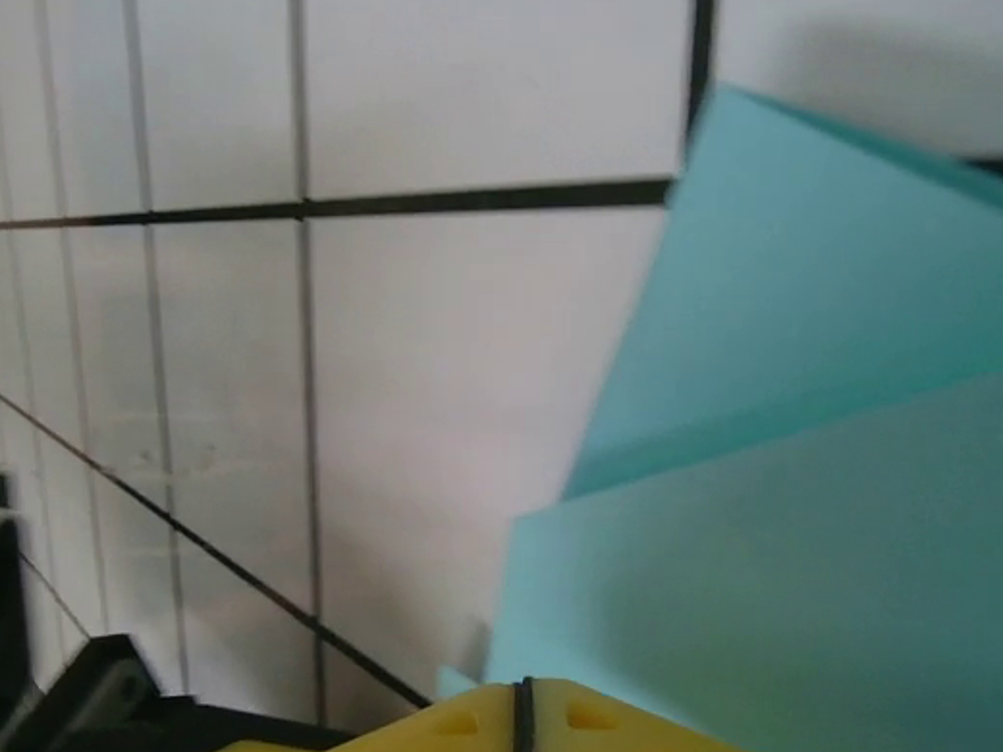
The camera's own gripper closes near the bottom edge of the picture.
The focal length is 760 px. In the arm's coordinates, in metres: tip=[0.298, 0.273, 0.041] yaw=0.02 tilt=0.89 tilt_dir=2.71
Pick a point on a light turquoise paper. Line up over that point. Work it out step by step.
Light turquoise paper: at (845, 270)
Spot straight below the gripper: (628, 676)
Gap right in the image ~ 0.030 m
Gap up in the image ~ 0.052 m
Image right, in the arm's axes = (cos(yaw), sin(yaw)) = (cos(0.02), sin(0.02)) = (1.000, 0.020)
Image up, in the arm's axes = (-sin(yaw), cos(yaw)) = (-0.020, 1.000)
Move = gap right * image right + gap up * image up = 0.030 * (1.000, 0.020) + 0.052 * (-0.020, 1.000) = (0.029, 0.053) m
New position = tip + move = (0.298, 0.273) + (0.029, 0.053) = (0.327, 0.326) m
Distance to move = sqrt(0.029**2 + 0.053**2) = 0.060 m
Lined up before moving (within 0.02 m)? 0.060 >= 0.02, so no
